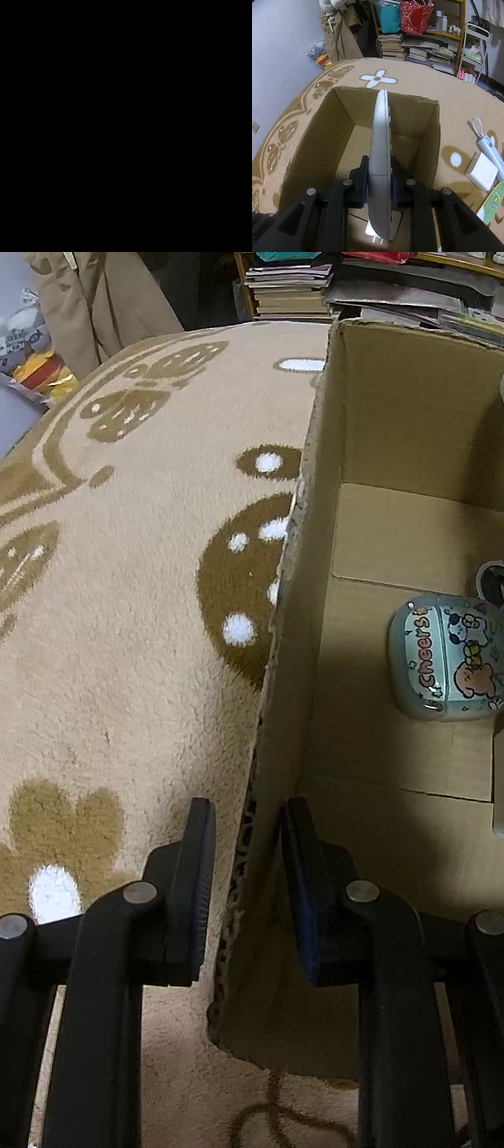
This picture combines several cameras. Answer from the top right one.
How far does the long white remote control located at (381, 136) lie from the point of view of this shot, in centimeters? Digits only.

10.1

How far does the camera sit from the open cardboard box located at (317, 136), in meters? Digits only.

0.144

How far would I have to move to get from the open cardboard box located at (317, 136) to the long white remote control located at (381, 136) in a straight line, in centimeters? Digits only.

9.4

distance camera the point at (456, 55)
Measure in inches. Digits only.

26.4

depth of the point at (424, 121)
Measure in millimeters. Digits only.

158

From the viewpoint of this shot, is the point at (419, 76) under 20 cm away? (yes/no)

No.

